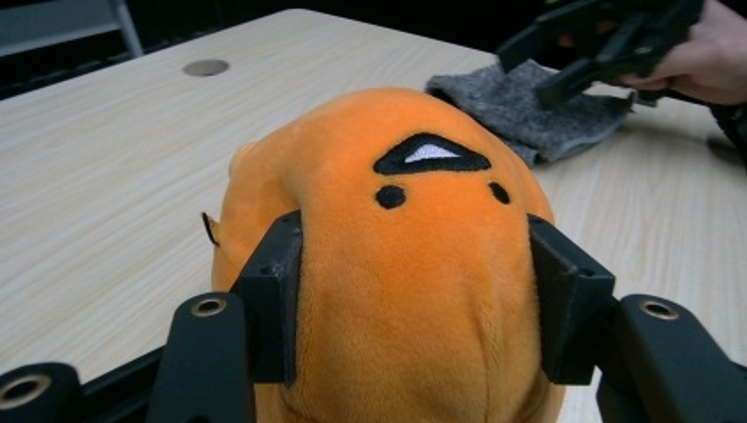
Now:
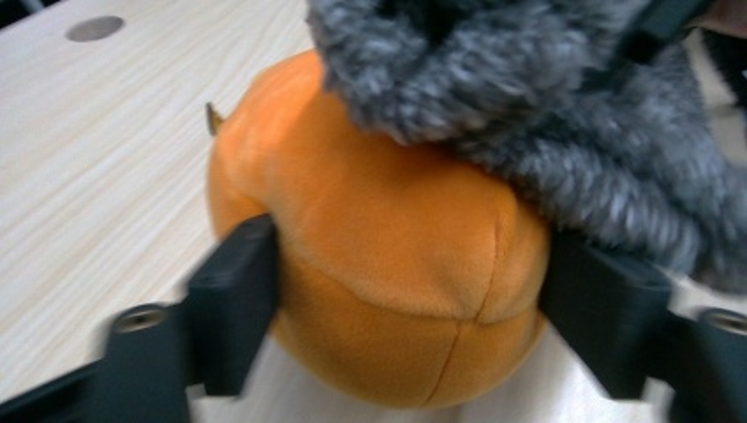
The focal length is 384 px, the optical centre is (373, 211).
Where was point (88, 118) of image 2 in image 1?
[192, 136]
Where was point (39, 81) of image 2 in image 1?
[157, 102]
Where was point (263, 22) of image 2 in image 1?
[343, 83]
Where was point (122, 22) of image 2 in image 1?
[227, 65]
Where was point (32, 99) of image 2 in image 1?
[150, 115]
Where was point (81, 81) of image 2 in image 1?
[190, 107]
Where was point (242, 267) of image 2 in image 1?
on the gripper
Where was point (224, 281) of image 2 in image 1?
on the gripper
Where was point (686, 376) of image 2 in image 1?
on the gripper
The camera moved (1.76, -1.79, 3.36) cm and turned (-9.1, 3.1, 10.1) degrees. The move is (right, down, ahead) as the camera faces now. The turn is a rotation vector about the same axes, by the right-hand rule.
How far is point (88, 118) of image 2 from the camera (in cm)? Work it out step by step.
Match in image 1: (192, 136)
Lens distortion: small
Corrected for the turn = (192, 136) rotated by (9.1, -3.1, -10.1) degrees = (141, 105)
Disparity in x = 141 − 88 = 53 px
Pixels from centre = 141 − 373 = -232 px
Depth = (focal length × move right − pixels from centre × move ahead) / disparity = (384 × 1.76 − (-232) × 3.36) / 53 = (675.84 − (-779.52)) / 53 = 1455.36 / 53 = 27.5 cm
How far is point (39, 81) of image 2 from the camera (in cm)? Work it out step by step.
Match in image 1: (157, 102)
Lens distortion: small
Corrected for the turn = (157, 102) rotated by (9.1, -3.1, -10.1) degrees = (93, 74)
Disparity in x = 93 − 39 = 54 px
Pixels from centre = 93 − 373 = -280 px
Depth = (focal length × move right − pixels from centre × move ahead) / disparity = (384 × 1.76 − (-280) × 3.36) / 54 = (675.84 − (-940.8)) / 54 = 1616.64 / 54 = 29.9 cm
